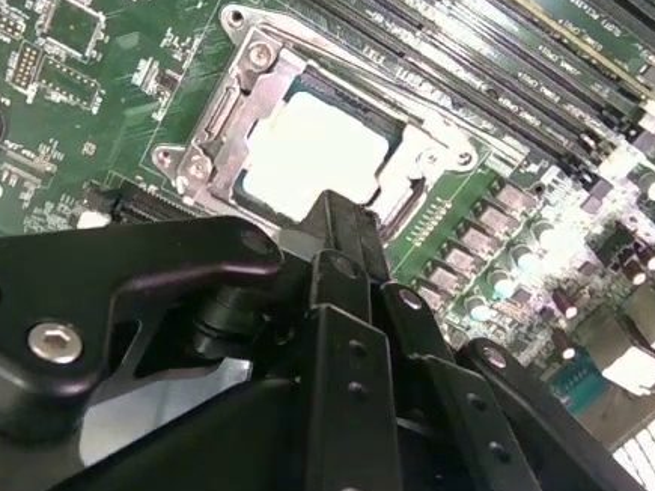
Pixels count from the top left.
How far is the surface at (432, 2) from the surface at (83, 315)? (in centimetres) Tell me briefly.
The distance of the surface at (432, 2) from the surface at (83, 315) is about 16.3 centimetres.
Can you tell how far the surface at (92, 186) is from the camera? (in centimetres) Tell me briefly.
Relative to the camera, the surface at (92, 186) sits at a depth of 22.5 centimetres.
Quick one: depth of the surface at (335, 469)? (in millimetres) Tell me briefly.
The surface at (335, 469) appears at a camera distance of 67 millimetres.
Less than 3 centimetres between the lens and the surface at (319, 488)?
No.
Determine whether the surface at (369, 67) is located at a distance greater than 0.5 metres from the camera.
No.
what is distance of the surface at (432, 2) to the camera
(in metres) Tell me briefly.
Looking through the camera, the surface at (432, 2) is about 0.196 metres away.
